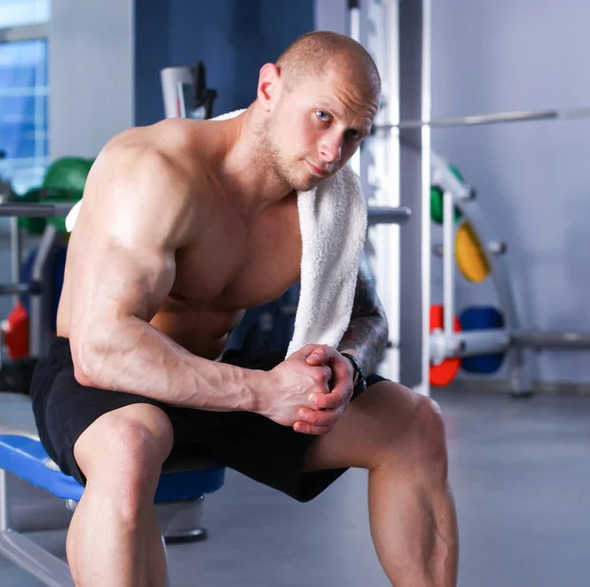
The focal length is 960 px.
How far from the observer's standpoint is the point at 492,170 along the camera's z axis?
5062 millimetres

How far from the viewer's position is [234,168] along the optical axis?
1.43 m

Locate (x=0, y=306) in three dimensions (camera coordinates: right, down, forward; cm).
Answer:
(-185, 8, 603)

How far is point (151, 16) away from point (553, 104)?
6.72 ft

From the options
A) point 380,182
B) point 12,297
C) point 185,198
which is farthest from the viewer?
point 12,297

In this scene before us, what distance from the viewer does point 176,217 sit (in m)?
1.29

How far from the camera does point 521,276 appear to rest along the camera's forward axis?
5.03 metres

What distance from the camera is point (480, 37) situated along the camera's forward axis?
507 centimetres

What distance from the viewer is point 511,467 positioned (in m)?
2.99

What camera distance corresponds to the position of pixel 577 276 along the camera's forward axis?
488 cm

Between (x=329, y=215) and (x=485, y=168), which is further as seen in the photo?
(x=485, y=168)

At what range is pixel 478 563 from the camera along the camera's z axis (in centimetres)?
197

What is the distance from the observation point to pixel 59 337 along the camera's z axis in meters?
1.55

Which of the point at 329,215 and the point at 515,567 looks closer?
the point at 329,215

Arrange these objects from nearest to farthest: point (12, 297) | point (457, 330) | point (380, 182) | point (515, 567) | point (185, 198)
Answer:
point (185, 198) < point (515, 567) < point (380, 182) < point (457, 330) < point (12, 297)

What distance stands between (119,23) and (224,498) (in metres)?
3.37

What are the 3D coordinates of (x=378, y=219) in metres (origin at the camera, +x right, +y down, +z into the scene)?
(0.21, -0.18, 2.41)

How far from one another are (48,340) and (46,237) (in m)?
0.50

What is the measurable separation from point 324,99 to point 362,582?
987 millimetres

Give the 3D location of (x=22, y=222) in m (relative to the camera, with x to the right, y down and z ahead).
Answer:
(-1.42, -0.37, 5.02)

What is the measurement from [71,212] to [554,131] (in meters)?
3.73

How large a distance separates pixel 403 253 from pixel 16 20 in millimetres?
3460
